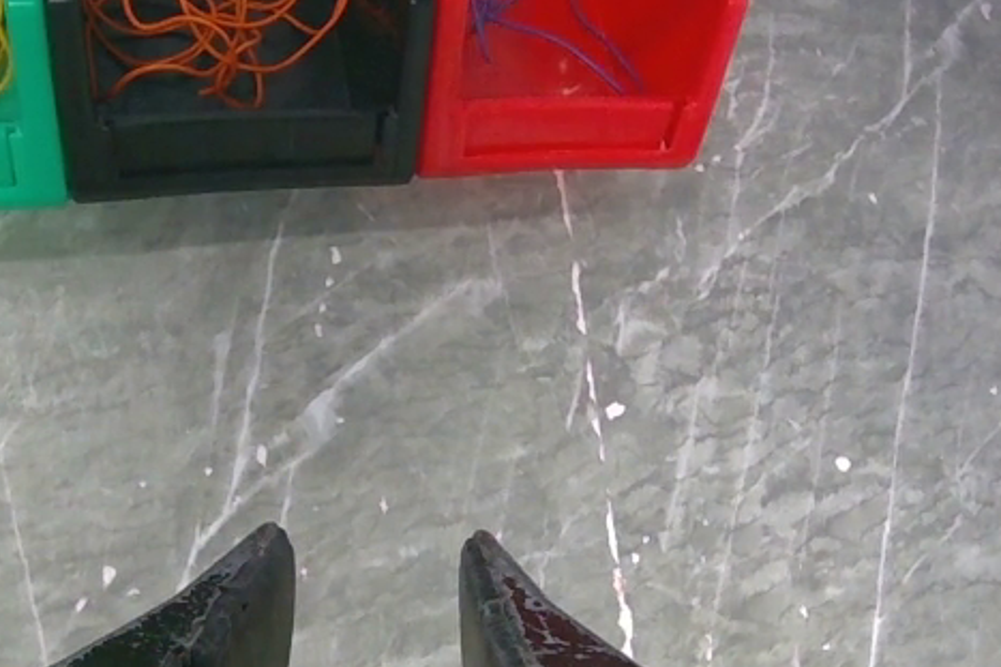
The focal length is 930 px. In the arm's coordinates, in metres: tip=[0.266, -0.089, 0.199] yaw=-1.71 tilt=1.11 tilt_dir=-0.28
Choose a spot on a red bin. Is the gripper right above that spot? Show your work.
Red bin: at (577, 71)
Where the gripper would land: (247, 583)
Gap right in the picture: about 0.129 m
Gap up in the picture: about 0.221 m
Picture right, in the arm's axes = (cos(yaw), sin(yaw)) = (cos(-1.71), sin(-1.71)) = (-0.139, -0.990)
Picture up, in the arm's axes = (-sin(yaw), cos(yaw)) = (0.990, -0.139)
Move = gap right * picture right + gap up * picture up = 0.129 * (-0.139, -0.990) + 0.221 * (0.990, -0.139) = (0.201, -0.158) m
Goal = tip + move = (0.266, -0.089) + (0.201, -0.158) = (0.467, -0.247) m
Distance to move = sqrt(0.201^2 + (-0.158)^2) = 0.256 m
Lined up (within 0.02 m)? 0.256 >= 0.02, so no
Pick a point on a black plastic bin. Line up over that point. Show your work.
Black plastic bin: at (153, 144)
Where the gripper would land: (247, 583)
Gap right in the picture: about -0.043 m
Gap up in the picture: about 0.139 m
Picture right, in the arm's axes = (cos(yaw), sin(yaw)) = (cos(-1.71), sin(-1.71)) = (-0.139, -0.990)
Picture up, in the arm's axes = (-sin(yaw), cos(yaw)) = (0.990, -0.139)
Move = gap right * picture right + gap up * picture up = -0.043 * (-0.139, -0.990) + 0.139 * (0.990, -0.139) = (0.144, 0.023) m
Goal = tip + move = (0.266, -0.089) + (0.144, 0.023) = (0.410, -0.066) m
Distance to move = sqrt(0.144^2 + 0.023^2) = 0.146 m
Lined up already (within 0.02 m)? 0.146 >= 0.02, so no
